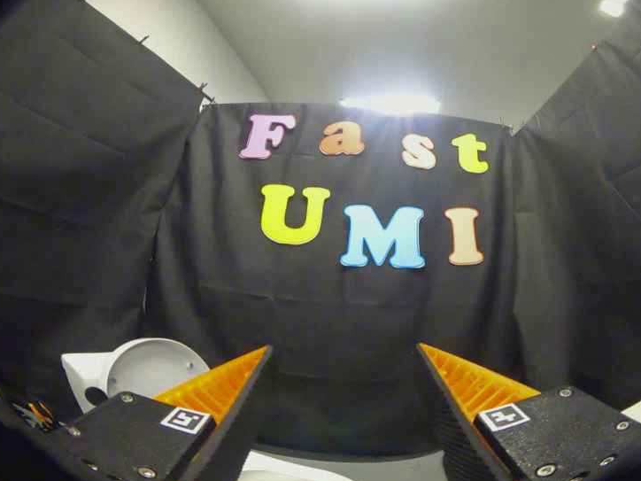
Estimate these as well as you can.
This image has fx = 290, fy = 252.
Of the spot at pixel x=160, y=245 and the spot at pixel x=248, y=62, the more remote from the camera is the spot at pixel x=248, y=62.
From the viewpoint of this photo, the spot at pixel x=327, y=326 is 1.12 m away.
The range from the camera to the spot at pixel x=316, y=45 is 1.93 m.
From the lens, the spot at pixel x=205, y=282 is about 1.18 m away.
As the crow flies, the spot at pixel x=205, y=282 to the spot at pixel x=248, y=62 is 2.45 m.
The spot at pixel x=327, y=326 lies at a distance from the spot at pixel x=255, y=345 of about 0.32 m.
